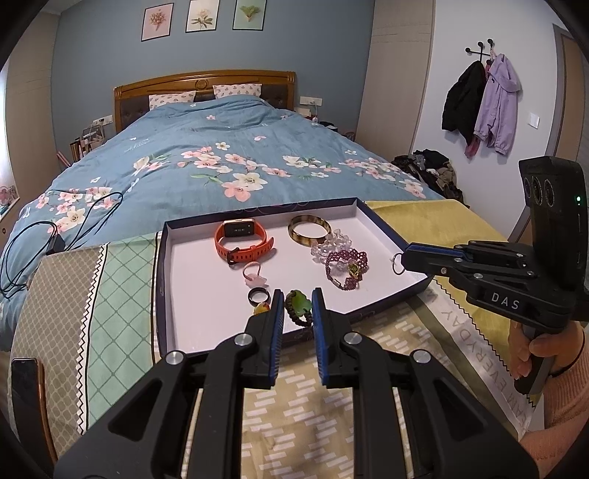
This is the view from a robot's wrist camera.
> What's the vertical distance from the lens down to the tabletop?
8 in
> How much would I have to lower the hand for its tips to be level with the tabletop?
3 in
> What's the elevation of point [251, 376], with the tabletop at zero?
4 in
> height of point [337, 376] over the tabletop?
5 in
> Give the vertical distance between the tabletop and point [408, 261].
3 in
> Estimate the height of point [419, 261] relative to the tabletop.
3 in
